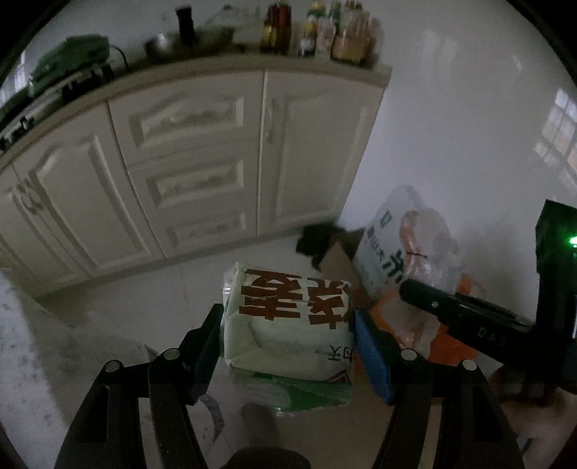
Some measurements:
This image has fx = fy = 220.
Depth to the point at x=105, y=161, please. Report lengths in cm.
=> Roughly 41.1 centimeters.
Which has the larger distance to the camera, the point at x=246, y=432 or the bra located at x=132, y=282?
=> Not visible.
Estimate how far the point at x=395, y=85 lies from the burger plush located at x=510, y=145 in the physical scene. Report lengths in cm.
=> Not visible.
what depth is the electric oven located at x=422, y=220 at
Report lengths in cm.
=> Can't see any electric oven.
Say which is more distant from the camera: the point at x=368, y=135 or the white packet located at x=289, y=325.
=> The point at x=368, y=135.
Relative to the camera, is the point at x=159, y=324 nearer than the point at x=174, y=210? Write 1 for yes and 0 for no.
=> 0
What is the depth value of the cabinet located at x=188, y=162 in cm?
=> Roughly 54.8 centimeters.
